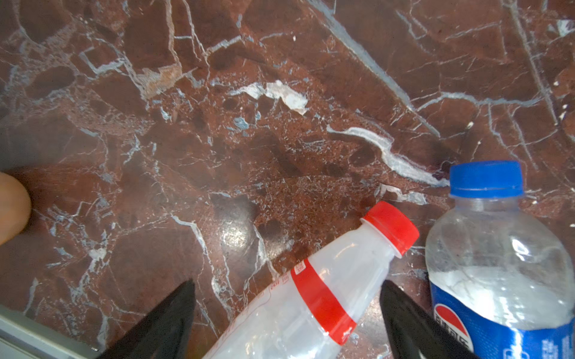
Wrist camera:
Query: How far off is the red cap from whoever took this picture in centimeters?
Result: 12.2
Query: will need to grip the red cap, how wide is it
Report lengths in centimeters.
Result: 1.6
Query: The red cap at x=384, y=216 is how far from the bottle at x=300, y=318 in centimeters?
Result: 7.3
